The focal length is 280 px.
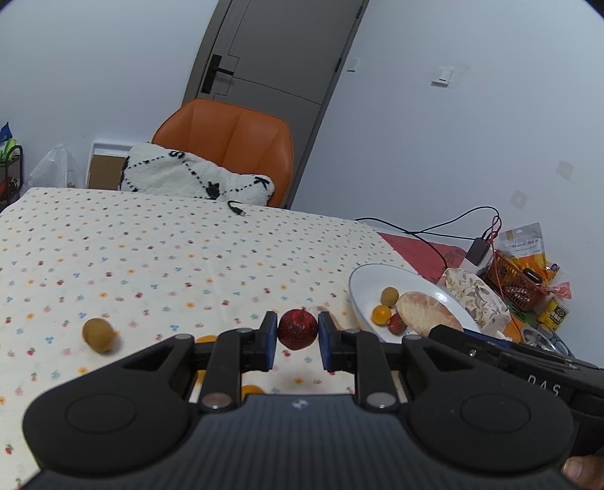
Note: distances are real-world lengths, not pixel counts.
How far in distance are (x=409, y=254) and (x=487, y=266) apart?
30.3 centimetres

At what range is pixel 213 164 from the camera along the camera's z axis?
78.5 cm

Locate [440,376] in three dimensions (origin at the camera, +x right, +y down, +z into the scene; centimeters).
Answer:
(3.9, 3.4, 6.5)

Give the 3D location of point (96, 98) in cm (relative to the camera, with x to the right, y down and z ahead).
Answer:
(-109.8, -82.8, 104.9)

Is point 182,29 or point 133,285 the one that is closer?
point 133,285

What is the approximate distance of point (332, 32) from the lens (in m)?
1.35

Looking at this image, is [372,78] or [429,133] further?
[372,78]

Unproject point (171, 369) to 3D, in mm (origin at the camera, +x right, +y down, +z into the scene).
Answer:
(-37, 34, 71)

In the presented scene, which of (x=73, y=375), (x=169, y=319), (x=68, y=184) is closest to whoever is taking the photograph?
(x=73, y=375)

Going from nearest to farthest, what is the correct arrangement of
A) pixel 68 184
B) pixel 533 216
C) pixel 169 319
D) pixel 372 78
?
pixel 169 319, pixel 533 216, pixel 68 184, pixel 372 78

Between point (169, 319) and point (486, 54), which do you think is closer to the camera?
point (169, 319)

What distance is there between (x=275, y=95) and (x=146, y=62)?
2.599 ft

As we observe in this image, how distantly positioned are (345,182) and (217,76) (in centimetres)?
93.9

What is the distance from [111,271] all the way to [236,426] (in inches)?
10.43

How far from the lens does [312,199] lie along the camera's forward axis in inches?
68.77

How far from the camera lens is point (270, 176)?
840mm

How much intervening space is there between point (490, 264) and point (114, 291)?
844 mm

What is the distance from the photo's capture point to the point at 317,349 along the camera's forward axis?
26.0 cm

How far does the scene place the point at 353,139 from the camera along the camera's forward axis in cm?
142.7

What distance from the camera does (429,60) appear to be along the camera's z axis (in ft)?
3.13

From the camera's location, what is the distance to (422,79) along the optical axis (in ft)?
3.30

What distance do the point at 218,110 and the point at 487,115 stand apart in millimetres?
959

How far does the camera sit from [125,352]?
178mm
